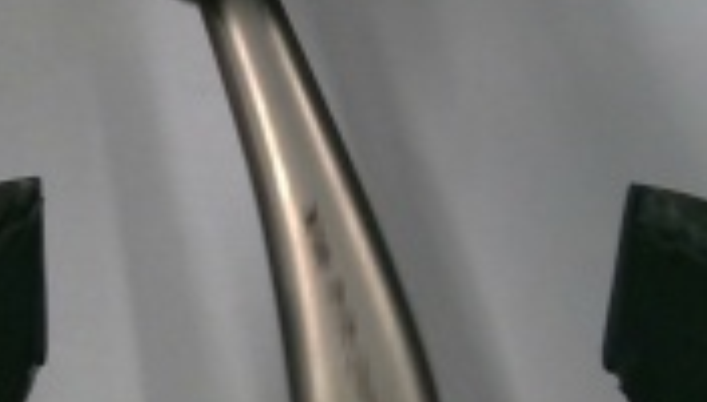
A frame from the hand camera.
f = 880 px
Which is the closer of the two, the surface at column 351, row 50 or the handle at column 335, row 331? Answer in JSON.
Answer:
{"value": "handle at column 335, row 331"}
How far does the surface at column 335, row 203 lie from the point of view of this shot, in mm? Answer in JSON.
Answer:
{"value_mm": 107}
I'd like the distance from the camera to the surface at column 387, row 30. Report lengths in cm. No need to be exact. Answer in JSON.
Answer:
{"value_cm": 20}
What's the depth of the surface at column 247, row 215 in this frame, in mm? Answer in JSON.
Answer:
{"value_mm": 181}
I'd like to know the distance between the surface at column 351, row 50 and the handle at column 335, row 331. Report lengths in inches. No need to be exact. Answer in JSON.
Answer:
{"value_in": 4}
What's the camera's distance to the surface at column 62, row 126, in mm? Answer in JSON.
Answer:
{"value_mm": 186}
